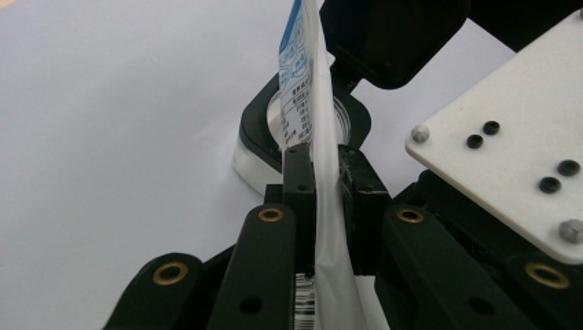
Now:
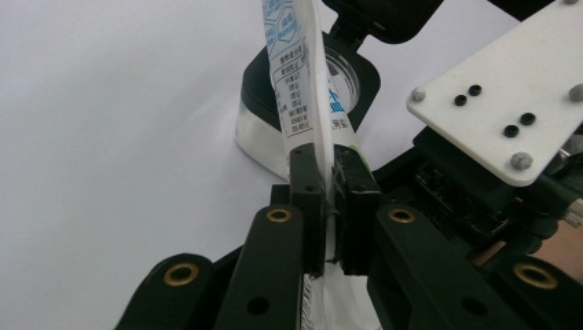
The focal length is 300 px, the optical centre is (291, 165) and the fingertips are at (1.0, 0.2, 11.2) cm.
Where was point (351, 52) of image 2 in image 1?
[345, 94]
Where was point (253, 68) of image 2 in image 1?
[249, 112]
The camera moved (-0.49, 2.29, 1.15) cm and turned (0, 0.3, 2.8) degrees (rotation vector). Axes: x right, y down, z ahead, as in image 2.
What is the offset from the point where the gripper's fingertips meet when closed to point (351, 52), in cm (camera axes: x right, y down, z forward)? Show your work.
Same point in image 1: (345, 94)
Lens distortion: small
With the camera's turn undone = (345, 94) rotated by (0, -0.3, -2.8) degrees = (340, 92)
Parallax in y = 92 - 52 = 40 px
Pixels from centre = 92 - 165 = -73 px
Depth = (focal length · move down - pixels from centre · move ahead) / parallax = (300 · 2.29 - (-73) · 1.15) / 40 = (687 - (-83.95)) / 40 = 770.95 / 40 = 19.3 cm
Right of the camera = (x - centre x) · depth / focal length = (351 - 291) · 19.3 / 300 = 3.9 cm
Down from the camera = (y - centre y) · depth / focal length = (52 - 165) · 19.3 / 300 = -7.3 cm
Offset = (right, down, depth) - fingertips = (3.9, -7.3, 19.3) - (1.0, 0.2, 11.2) = (2.9, -7.5, 8.1) cm
If I closed now, would that point be between the fingertips? no
